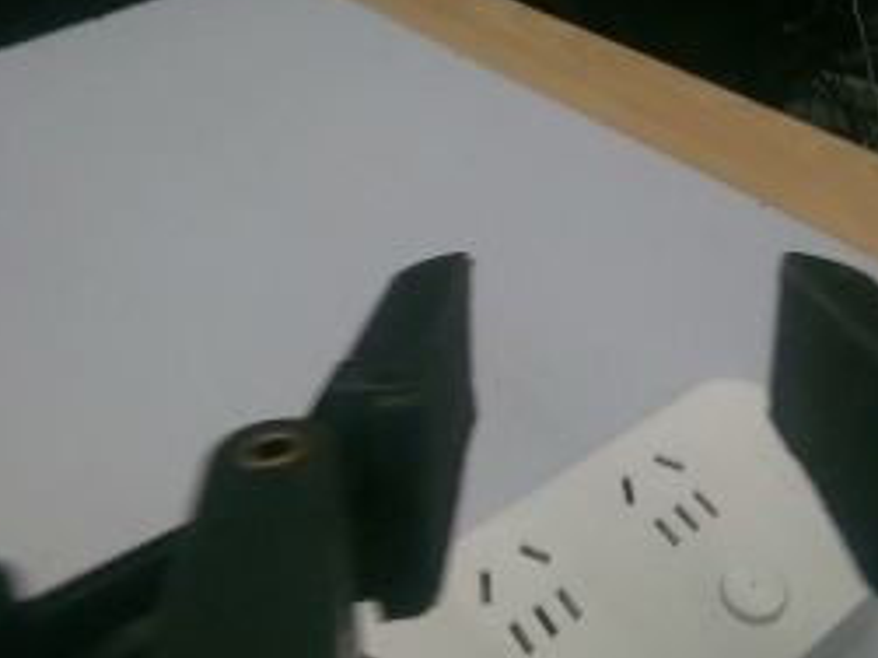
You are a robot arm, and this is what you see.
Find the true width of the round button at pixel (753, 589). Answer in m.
0.014
